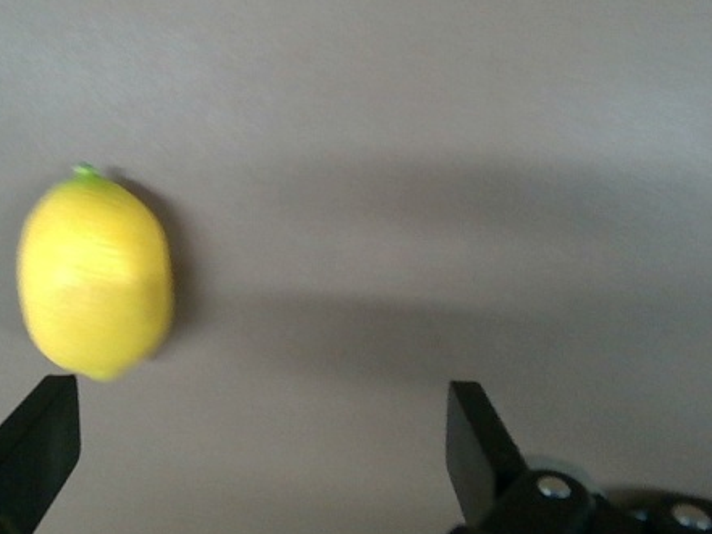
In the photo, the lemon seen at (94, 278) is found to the left of the gripper.
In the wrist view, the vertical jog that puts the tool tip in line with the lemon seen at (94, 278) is 11 millimetres up.
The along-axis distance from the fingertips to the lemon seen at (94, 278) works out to 96 millimetres.
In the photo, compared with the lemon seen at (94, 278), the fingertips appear lower.
